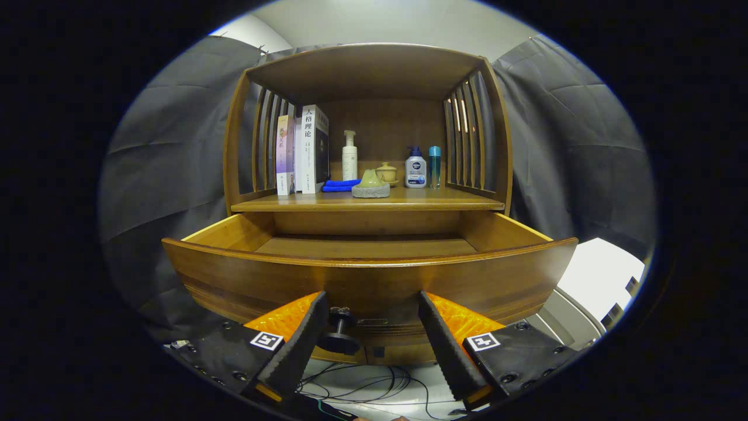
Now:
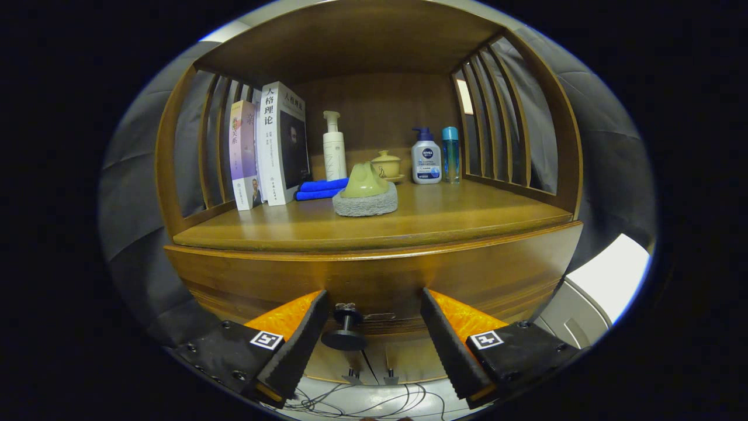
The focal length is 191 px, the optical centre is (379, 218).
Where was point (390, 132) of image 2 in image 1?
[391, 146]
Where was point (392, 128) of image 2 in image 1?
[394, 145]
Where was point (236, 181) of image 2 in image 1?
[280, 174]
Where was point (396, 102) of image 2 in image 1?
[398, 124]
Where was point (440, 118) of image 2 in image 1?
[430, 137]
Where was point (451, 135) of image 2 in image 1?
[435, 153]
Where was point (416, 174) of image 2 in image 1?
[407, 180]
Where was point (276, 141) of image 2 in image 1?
[312, 149]
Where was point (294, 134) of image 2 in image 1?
[322, 145]
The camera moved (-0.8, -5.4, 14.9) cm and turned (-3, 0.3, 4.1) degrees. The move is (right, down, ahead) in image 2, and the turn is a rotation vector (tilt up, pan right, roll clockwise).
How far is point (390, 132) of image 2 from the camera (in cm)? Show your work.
Match in image 1: (391, 146)
Lens distortion: too large to triangulate
Depth ≈ 42.4 cm
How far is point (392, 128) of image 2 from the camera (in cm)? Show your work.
Match in image 1: (394, 145)
Lens distortion: too large to triangulate
Depth ≈ 42.1 cm
